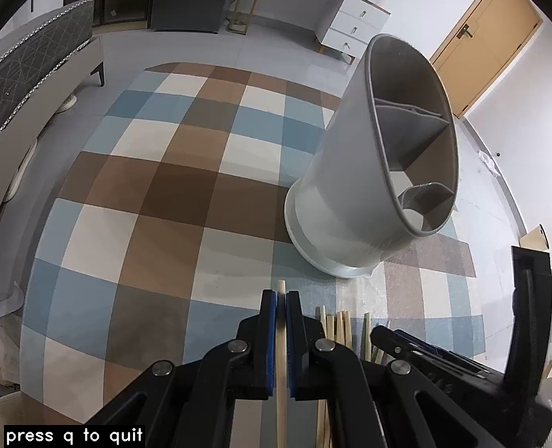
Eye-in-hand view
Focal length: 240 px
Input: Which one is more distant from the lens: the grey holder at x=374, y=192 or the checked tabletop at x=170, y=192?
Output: It's the checked tabletop.
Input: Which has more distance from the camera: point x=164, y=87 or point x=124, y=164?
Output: Point x=164, y=87 lies farther out.
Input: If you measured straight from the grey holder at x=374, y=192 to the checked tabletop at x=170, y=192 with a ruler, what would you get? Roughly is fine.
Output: I'd say 18 centimetres.
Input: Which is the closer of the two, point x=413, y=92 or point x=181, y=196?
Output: Closer: point x=413, y=92
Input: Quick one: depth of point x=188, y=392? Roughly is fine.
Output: Roughly 6 centimetres from the viewpoint.
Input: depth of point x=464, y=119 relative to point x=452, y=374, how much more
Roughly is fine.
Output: Around 209 centimetres, I think.
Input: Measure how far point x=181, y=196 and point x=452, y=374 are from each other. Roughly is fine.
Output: approx 24 centimetres
